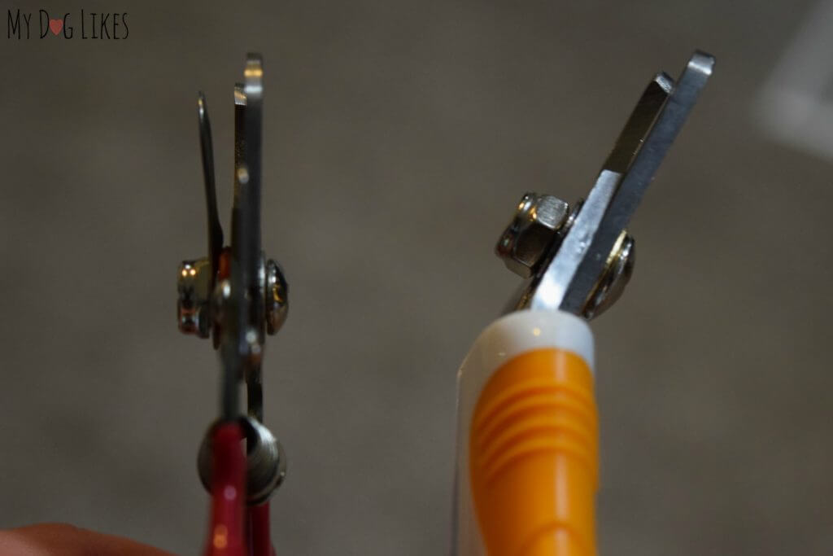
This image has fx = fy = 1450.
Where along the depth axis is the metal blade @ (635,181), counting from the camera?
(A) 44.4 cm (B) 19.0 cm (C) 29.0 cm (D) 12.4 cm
(B)

